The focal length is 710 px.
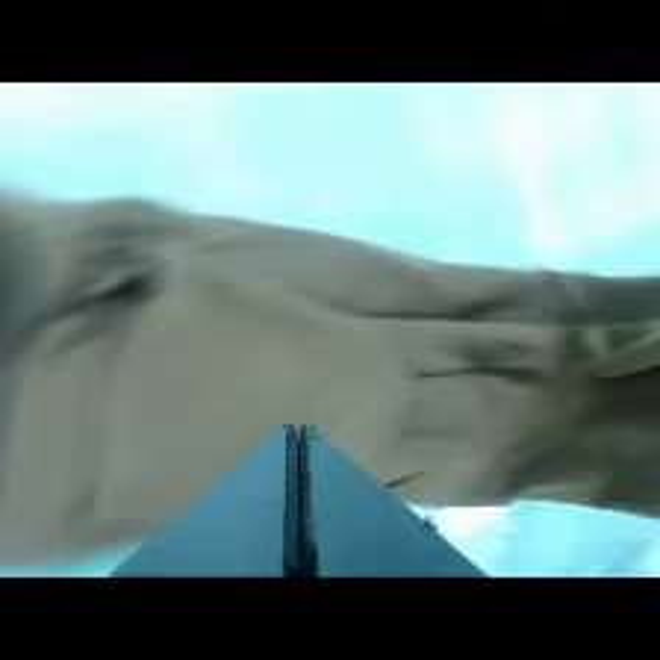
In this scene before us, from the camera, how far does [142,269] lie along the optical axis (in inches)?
14.29

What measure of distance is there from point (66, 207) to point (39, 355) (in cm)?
7.2

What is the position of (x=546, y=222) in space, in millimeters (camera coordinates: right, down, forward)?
(174, -87, 517)

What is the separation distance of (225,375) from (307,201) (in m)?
0.111

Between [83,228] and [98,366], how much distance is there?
0.069 m

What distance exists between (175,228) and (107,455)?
0.122 metres

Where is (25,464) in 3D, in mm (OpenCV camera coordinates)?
(-137, 59, 342)

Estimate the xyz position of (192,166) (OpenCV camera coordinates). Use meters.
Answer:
(-0.060, -0.092, 0.371)

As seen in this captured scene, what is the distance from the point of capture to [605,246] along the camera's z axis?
55.4 cm

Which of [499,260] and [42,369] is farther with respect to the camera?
[499,260]

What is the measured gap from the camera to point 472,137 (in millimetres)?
473

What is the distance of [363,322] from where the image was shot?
1.434 ft

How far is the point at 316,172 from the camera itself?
16.18 inches

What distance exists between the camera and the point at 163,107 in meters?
0.360

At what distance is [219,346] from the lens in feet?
1.276

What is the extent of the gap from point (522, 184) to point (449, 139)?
7.4cm

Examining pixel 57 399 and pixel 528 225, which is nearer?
pixel 57 399

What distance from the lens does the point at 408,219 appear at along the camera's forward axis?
1.474ft

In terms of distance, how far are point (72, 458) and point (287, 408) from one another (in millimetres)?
123

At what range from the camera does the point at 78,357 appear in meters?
0.352
